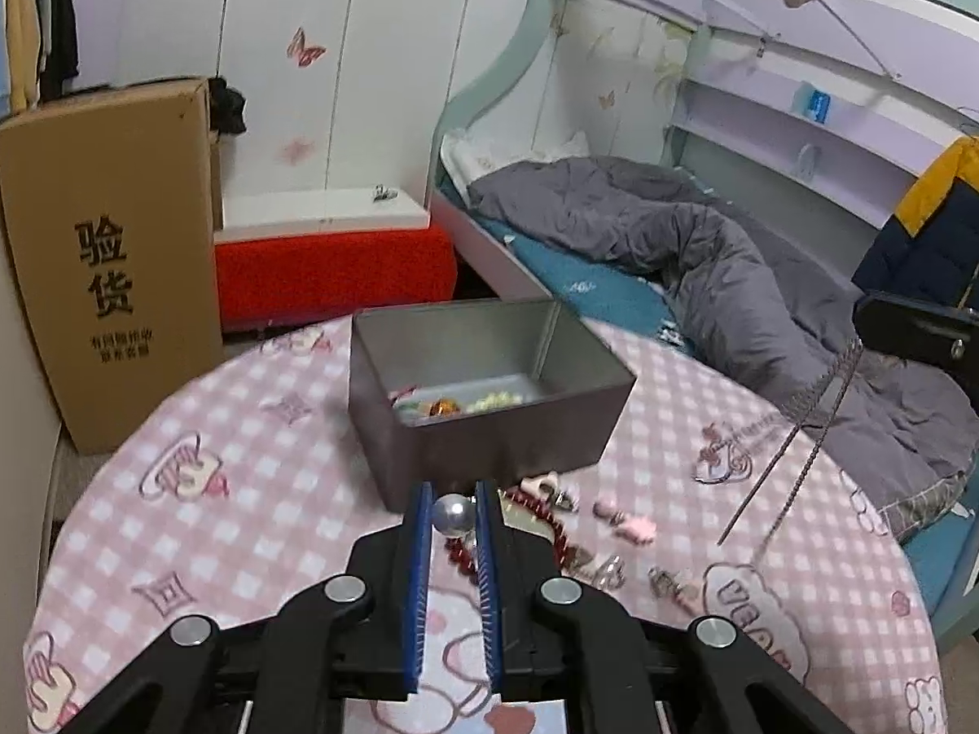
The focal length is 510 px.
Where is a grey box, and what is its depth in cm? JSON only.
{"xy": [470, 349], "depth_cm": 33.3}
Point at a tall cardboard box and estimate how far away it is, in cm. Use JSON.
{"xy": [107, 206], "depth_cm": 75.3}
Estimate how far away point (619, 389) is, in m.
0.269
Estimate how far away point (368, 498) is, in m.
0.264
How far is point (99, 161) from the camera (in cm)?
69.3
